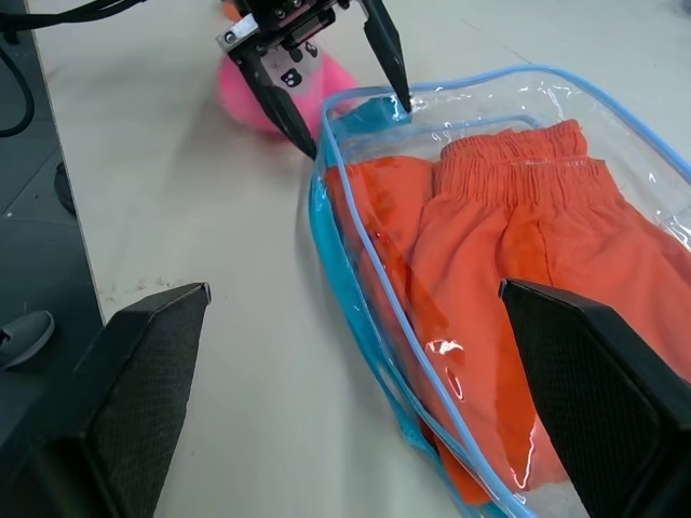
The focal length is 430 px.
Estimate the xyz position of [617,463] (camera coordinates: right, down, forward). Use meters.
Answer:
(0.041, 0.031, 0.063)

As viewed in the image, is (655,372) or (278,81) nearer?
(655,372)

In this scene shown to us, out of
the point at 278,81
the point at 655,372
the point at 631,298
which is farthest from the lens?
the point at 278,81

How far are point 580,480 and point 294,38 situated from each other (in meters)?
0.252

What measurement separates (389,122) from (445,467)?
8.43 inches

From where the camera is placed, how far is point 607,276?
8.60 inches

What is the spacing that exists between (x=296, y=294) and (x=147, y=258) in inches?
3.51

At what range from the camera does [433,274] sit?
215 millimetres

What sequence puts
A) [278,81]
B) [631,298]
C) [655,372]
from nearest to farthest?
[655,372], [631,298], [278,81]

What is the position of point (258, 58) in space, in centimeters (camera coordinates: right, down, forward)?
(-4.6, -11.4, 24.2)

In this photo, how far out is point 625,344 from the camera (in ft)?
0.214

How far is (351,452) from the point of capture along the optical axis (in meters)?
0.182

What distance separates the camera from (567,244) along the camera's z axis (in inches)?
9.00

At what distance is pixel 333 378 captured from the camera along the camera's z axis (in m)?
0.201

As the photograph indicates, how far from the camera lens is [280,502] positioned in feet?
0.557

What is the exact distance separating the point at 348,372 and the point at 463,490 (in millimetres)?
68

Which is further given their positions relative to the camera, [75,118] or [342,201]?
[75,118]

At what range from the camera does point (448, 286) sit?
0.211m

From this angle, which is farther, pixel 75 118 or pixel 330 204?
pixel 75 118

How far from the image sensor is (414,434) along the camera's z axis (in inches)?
7.18

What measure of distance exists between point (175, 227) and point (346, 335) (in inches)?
4.89

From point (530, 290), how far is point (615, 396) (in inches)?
1.18

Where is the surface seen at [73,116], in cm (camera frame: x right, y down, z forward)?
(-20.1, -10.8, 32.0)
